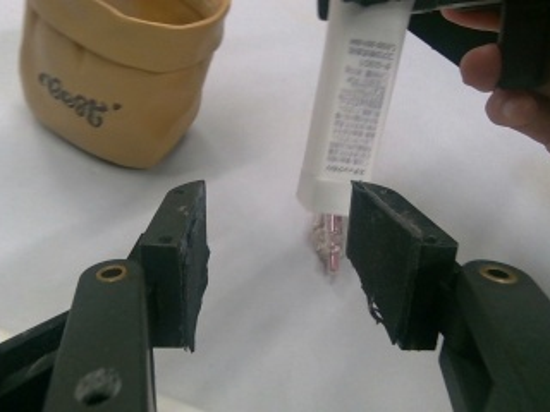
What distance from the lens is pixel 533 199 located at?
0.31 meters

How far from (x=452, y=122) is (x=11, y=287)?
347 millimetres

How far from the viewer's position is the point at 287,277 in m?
0.18

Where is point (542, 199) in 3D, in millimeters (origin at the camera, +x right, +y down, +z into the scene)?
(210, -5, 313)

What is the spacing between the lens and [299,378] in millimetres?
149

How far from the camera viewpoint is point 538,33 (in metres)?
0.14

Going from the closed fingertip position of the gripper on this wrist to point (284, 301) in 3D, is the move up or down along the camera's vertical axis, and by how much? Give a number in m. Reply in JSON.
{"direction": "down", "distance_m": 0.041}

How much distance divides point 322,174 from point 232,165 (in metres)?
0.09

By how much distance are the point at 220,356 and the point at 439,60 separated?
40.9 cm

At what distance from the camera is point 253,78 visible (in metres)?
0.27

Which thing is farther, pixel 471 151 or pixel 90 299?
pixel 471 151

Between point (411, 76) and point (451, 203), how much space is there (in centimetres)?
16.3

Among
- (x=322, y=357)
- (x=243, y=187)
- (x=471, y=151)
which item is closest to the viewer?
(x=322, y=357)

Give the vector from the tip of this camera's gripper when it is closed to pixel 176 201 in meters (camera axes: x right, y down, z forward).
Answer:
(-0.024, -0.003, -0.022)

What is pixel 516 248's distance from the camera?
25.9 centimetres

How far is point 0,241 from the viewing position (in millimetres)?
135

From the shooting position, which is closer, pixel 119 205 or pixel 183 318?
pixel 183 318

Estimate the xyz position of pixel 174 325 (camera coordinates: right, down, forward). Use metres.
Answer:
(-0.021, 0.025, 0.076)

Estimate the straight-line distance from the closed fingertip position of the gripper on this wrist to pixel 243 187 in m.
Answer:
0.09

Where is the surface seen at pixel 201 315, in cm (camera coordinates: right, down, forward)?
(-3.0, 4.4, 14.9)

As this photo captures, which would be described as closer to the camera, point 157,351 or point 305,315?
point 157,351

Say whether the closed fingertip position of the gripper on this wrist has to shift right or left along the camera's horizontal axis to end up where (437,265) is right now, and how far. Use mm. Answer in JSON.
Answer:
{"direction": "right", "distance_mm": 32}

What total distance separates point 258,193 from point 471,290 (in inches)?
5.64

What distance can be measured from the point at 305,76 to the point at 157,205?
0.18 meters

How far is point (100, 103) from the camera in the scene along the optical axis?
0.14 meters

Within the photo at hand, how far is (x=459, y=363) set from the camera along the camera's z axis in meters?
0.07

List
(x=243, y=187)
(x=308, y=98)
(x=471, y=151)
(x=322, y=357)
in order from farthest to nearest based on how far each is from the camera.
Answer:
(x=471, y=151) → (x=308, y=98) → (x=243, y=187) → (x=322, y=357)
